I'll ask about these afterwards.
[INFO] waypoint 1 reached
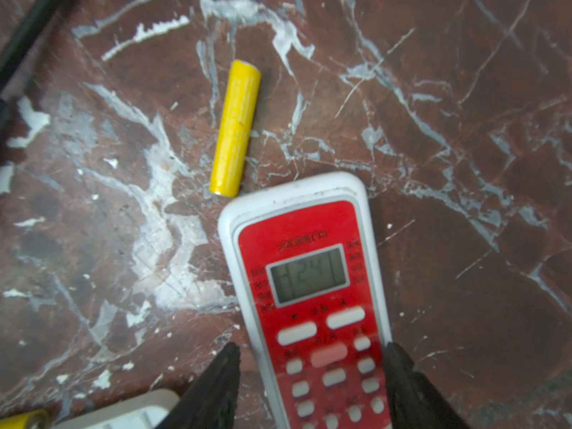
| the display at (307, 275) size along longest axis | 27 millimetres. |
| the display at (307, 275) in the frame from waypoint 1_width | 15 millimetres. |
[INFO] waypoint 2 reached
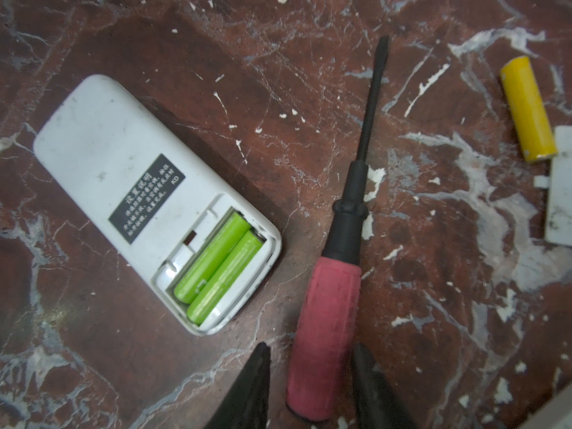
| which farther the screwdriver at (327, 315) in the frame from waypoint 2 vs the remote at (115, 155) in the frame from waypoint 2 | The remote. |
